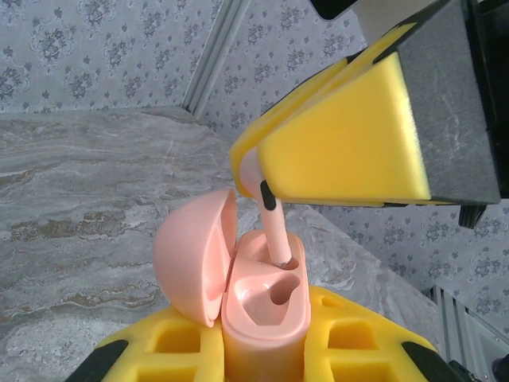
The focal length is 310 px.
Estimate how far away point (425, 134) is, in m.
0.072
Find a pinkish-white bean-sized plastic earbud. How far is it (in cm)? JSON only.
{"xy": [274, 231], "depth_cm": 8.3}
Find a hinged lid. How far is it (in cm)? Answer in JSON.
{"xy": [195, 255], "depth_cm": 6.2}
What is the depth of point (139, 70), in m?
0.629
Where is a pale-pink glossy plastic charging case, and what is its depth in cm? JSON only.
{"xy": [266, 318], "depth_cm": 7.3}
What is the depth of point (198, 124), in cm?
73.3
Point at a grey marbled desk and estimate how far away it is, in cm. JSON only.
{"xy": [87, 183], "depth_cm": 41.5}
